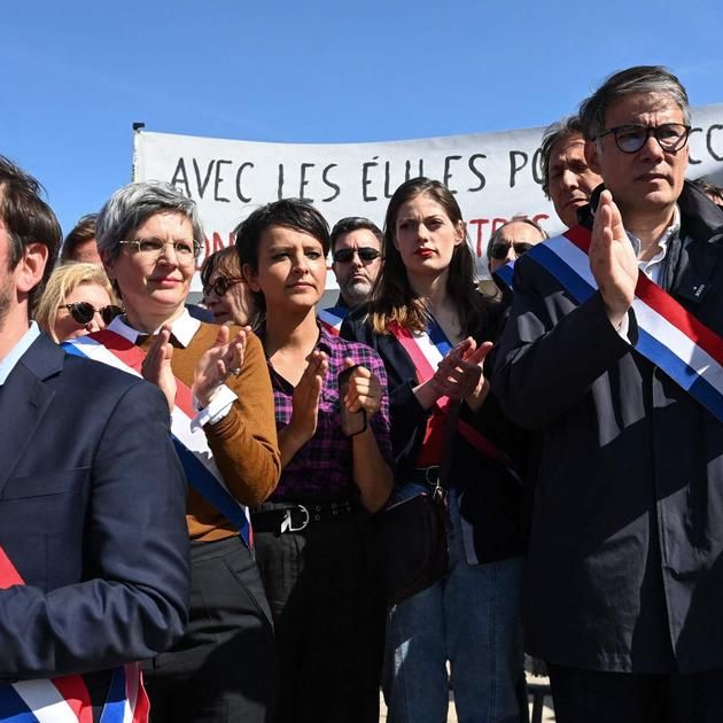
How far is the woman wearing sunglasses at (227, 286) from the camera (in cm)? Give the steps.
Opposite edges: (221, 249), (244, 326)
Physical size ≈ 38.8 cm
Size in pixels = sqrt((244 - 221)^2 + (326 - 249)^2) = 80 px
Focal length ≈ 1060 px
Depth = focal length * physical size / size in pixels = 1060 * 38.8 / 80 = 514.1 cm
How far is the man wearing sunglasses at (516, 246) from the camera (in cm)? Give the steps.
Opposite edges: (486, 268), (539, 226)
Physical size ≈ 30.8 cm
Size in pixels = sqrt((539 - 486)^2 + (268 - 226)^2) = 68 px
Depth = focal length * physical size / size in pixels = 1060 * 30.8 / 68 = 480.1 cm
